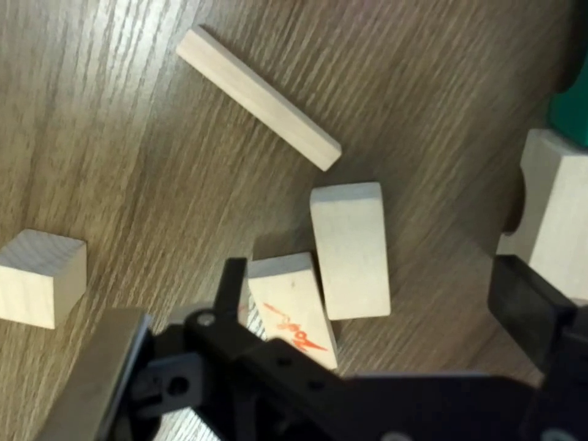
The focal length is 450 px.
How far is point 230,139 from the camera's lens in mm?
180

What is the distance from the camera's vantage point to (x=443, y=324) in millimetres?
214

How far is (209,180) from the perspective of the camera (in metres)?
0.189

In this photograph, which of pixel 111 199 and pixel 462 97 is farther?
pixel 111 199

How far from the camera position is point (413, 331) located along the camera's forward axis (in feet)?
0.713

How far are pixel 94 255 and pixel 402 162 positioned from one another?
147 mm

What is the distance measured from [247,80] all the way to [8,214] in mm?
132

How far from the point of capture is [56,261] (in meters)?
0.194

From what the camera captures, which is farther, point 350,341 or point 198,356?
point 350,341

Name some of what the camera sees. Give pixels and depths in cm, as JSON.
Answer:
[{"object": "wooden cube", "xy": [38, 278], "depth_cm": 18.5}, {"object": "thin wooden stick", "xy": [261, 98], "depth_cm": 16.0}, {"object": "plain wooden block", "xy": [350, 251], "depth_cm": 18.1}]

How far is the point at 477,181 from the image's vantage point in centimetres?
17.9

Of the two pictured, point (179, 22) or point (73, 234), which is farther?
point (73, 234)

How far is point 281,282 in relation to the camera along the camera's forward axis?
19.3cm

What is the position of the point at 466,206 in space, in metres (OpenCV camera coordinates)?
(0.071, -0.006, 0.185)

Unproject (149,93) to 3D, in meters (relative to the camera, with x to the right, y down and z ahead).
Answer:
(-0.056, -0.049, 0.174)

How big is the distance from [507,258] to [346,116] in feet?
0.252

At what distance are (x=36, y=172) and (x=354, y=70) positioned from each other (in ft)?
0.462

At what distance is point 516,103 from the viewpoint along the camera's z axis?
0.164 meters
